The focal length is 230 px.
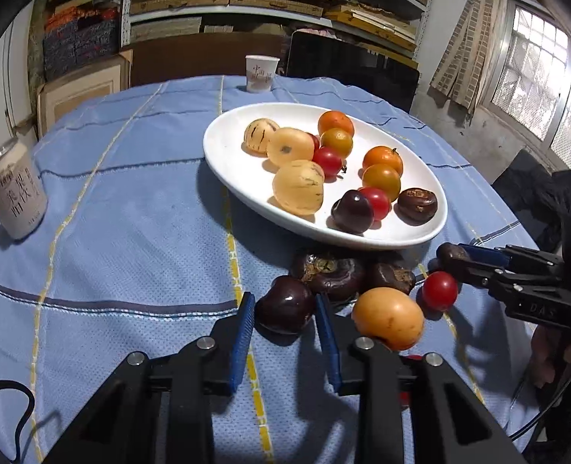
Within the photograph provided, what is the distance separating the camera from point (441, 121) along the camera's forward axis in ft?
4.17

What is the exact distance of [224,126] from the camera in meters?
0.23

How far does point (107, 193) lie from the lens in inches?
6.95

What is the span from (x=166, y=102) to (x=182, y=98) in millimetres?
34

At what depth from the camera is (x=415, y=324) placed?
10.3cm

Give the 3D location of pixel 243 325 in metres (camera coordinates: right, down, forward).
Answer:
(-0.017, 0.037, 0.088)

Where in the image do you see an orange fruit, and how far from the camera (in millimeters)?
(388, 318), 104 millimeters

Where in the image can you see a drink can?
(15,192)

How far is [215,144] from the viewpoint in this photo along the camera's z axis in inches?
7.68

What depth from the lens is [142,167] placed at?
210 mm

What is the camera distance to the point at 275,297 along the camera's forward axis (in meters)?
0.12

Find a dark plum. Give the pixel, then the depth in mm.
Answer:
(286,304), 115 mm

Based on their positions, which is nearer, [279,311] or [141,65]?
[279,311]

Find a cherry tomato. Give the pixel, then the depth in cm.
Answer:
(440, 290), 13.7 cm

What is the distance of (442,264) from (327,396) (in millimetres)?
136

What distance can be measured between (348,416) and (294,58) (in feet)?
4.66

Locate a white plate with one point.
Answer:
(230, 162)

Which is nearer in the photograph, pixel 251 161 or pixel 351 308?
pixel 351 308

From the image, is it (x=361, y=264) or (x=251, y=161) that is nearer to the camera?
(x=361, y=264)

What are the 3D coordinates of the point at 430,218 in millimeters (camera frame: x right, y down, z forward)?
(137, -14, 191)

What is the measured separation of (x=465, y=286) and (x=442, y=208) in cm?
8.0

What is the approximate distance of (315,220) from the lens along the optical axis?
0.593 ft

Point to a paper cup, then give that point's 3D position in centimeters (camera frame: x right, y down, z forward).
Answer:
(261,74), at (-4.9, -33.2, 40.9)
